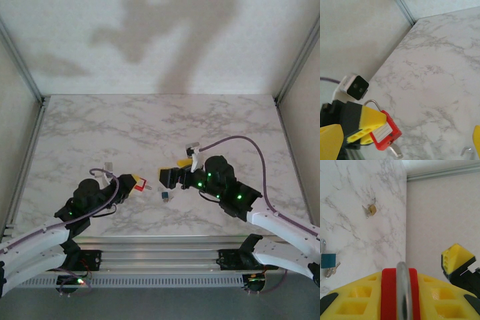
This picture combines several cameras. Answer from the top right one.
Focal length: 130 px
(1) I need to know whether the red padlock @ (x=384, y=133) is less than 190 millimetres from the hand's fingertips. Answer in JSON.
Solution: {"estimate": true}
